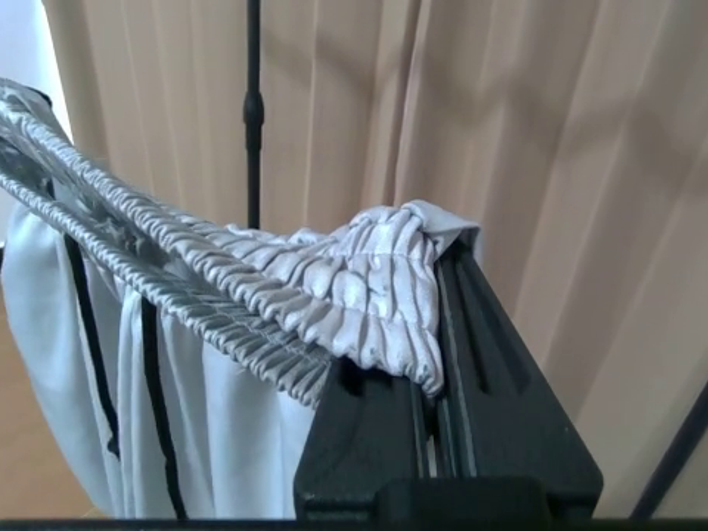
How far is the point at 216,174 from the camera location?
119.7 cm

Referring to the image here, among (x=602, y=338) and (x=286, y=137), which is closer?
(x=602, y=338)

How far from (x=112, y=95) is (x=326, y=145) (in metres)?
0.714

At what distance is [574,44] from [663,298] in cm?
40.9

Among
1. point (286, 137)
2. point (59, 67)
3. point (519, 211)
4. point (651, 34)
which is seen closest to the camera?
point (651, 34)

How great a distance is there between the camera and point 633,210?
700 mm

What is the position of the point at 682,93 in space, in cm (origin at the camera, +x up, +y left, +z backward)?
(22.8, -43.4, -60.7)

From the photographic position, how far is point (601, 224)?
2.427 feet

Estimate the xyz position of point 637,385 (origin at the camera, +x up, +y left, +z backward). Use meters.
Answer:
(-0.213, -0.501, -0.815)

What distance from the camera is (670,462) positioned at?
0.533 metres

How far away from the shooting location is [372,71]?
2.795ft

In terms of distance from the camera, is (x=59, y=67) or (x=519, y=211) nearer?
(x=519, y=211)

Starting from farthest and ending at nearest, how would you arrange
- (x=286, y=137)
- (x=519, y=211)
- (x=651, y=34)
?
(x=286, y=137) > (x=519, y=211) > (x=651, y=34)

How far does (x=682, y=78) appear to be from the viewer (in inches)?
23.68

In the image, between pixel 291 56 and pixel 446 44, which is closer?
pixel 446 44

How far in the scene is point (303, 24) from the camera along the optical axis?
904mm

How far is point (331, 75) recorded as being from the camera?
2.934 ft

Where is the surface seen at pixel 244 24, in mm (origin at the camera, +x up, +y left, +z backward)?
(470, 213, -945)

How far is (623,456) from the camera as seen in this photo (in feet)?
2.943

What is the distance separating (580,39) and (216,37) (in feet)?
2.308

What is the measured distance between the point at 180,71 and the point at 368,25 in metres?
0.513

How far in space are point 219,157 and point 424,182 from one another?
0.546m

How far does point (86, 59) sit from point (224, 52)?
53.7 centimetres
